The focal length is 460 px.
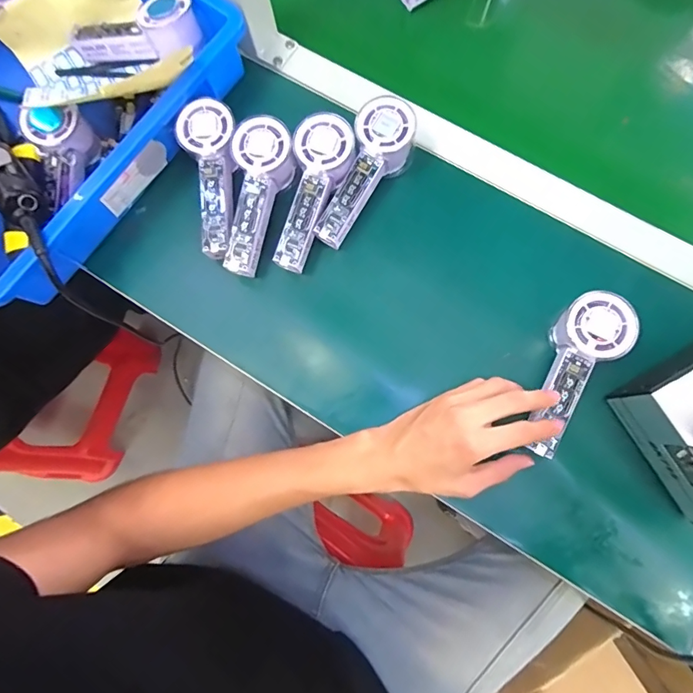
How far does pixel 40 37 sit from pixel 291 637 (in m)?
0.695

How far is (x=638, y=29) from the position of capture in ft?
2.107

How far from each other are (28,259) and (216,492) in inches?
10.52

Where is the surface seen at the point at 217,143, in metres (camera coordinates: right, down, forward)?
(-0.125, -0.200, 0.444)

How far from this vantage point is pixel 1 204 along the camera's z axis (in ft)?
1.331

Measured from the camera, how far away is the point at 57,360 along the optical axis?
0.702 metres

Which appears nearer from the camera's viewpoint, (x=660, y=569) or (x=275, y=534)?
(x=660, y=569)

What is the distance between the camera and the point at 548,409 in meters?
0.388

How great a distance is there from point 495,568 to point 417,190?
474mm

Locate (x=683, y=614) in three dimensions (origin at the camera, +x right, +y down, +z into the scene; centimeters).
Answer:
(28.7, 22.6, 38.6)

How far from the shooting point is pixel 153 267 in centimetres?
49.9

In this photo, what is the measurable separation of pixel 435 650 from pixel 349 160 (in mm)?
547

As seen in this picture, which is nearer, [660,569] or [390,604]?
[660,569]

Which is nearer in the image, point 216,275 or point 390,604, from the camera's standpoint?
point 216,275

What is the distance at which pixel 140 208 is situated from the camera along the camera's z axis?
49.7cm

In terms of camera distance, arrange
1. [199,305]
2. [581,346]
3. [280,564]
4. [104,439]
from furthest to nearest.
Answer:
[104,439] → [280,564] → [199,305] → [581,346]

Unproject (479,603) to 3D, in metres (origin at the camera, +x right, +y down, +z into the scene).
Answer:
(0.163, 0.310, 0.559)

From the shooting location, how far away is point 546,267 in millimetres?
468

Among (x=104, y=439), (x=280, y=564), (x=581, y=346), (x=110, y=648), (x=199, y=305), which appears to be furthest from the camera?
(x=104, y=439)

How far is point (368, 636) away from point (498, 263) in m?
0.446

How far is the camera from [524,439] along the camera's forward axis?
1.174 ft

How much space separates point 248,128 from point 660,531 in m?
0.534

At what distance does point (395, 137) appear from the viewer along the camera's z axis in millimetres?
423
